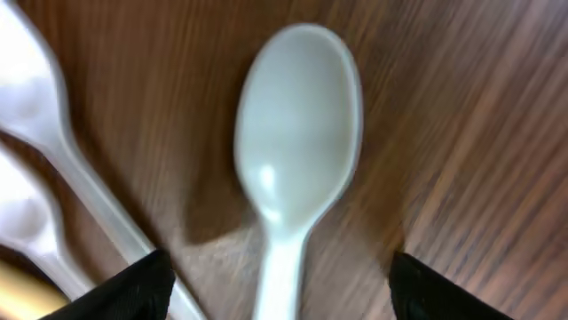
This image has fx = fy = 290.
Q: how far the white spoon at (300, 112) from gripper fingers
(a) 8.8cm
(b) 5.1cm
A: (b) 5.1cm
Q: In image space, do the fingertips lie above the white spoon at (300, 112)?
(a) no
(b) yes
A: (a) no
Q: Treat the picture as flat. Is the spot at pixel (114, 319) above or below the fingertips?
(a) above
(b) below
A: (b) below
